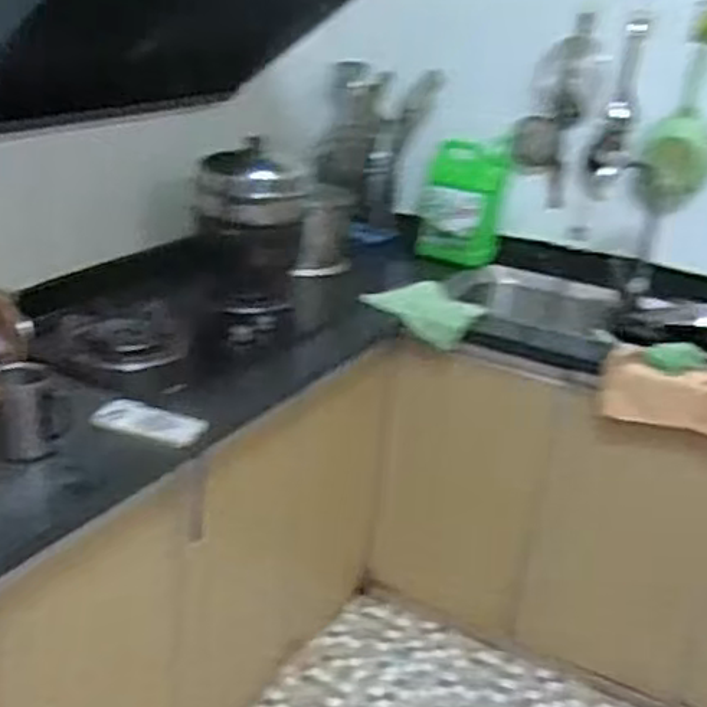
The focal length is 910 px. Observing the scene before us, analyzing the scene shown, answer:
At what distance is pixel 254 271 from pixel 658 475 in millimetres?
901

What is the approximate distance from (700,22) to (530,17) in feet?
1.147

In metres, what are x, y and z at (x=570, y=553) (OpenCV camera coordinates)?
(0.468, 0.437, 2.009)

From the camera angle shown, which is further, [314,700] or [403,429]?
[403,429]

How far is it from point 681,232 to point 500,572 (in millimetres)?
868

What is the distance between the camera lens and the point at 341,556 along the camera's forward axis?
2138 millimetres

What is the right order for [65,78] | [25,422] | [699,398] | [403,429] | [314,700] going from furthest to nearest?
[403,429] > [314,700] > [699,398] > [65,78] > [25,422]

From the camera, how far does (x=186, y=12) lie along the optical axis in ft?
5.271

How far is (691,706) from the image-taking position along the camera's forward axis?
6.497 ft

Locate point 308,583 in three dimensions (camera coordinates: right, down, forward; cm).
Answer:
(-10.0, 51.6, 200.9)

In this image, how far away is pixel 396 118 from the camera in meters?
2.341

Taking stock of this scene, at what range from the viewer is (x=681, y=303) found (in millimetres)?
2055

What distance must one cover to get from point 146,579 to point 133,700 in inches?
9.45

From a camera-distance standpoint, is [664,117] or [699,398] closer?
[699,398]

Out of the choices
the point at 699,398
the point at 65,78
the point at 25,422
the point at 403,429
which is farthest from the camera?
the point at 403,429

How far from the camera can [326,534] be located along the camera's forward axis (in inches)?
79.25

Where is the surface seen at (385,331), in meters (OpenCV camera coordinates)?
(0.065, -0.043, 2.000)

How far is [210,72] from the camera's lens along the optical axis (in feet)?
5.993

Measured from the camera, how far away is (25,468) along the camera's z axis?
123.8 centimetres

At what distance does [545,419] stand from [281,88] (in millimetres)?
1027

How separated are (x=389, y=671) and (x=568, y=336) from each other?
0.880m

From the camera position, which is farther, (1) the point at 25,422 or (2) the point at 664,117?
(2) the point at 664,117

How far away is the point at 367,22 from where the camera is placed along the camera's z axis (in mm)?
2261
